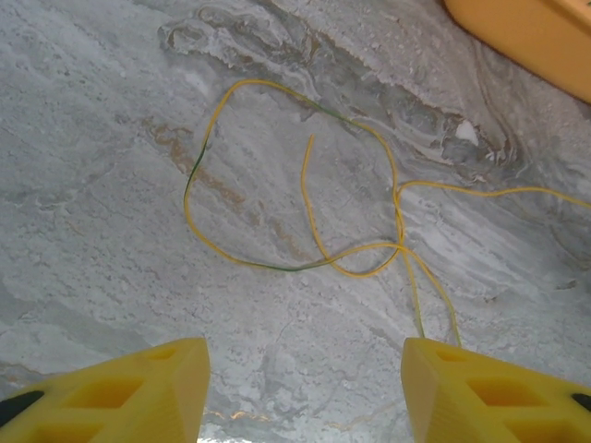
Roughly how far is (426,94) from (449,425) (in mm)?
253

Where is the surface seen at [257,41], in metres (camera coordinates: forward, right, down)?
(0.231, -0.027, -0.116)

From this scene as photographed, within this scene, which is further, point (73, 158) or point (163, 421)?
point (73, 158)

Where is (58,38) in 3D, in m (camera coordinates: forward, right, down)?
(0.193, -0.130, -0.099)

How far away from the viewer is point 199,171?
0.207 metres

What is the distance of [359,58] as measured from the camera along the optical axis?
25.5 cm

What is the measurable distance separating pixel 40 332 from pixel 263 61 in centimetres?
19.5

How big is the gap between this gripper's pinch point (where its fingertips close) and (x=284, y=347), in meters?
0.122

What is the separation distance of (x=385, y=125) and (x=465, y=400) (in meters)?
0.218

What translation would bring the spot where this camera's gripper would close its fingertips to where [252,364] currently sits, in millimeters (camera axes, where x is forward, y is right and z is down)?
(108, -28, 44)

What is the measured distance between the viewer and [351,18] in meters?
0.258

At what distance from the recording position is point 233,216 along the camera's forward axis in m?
0.210

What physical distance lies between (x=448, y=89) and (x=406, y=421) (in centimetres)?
23.8

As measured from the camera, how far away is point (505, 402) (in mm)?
71

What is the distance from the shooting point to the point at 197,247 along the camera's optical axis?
20.1cm

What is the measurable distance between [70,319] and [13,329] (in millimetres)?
24

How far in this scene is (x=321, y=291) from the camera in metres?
0.221

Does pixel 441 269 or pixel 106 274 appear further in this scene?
pixel 441 269

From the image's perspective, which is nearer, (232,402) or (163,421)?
(163,421)

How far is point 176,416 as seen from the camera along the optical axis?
73mm

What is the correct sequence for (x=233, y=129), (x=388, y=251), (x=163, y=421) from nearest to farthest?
(x=163, y=421), (x=233, y=129), (x=388, y=251)

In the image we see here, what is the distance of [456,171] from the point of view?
0.881 feet

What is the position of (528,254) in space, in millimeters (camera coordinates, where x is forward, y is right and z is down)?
(280, 178, 25)

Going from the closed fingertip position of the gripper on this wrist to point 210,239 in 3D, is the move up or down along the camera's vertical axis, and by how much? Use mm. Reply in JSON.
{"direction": "up", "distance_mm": 25}

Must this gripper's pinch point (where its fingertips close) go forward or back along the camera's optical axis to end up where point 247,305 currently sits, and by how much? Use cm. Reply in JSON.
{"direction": "forward", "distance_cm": 11.2}

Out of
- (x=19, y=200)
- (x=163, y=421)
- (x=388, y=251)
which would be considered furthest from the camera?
(x=388, y=251)

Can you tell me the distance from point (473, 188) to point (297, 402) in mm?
195
